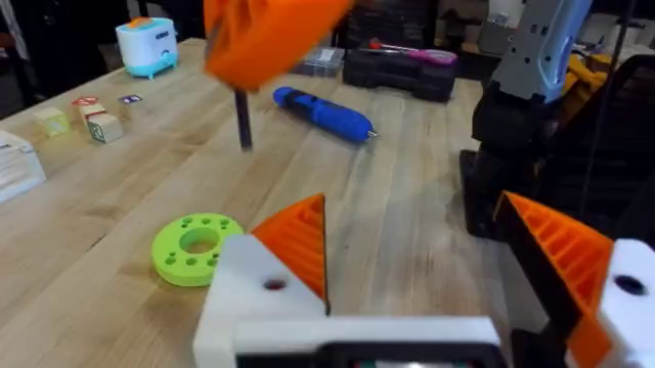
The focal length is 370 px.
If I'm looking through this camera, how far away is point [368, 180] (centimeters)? 51.7cm, roughly.
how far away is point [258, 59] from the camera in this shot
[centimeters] Depth: 11.8cm.
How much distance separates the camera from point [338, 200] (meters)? Estimated at 0.472m.
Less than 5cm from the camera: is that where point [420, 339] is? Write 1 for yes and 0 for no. 0
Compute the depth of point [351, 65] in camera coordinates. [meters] Maybe 0.783m.
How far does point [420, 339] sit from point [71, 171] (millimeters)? Estimated: 523mm.
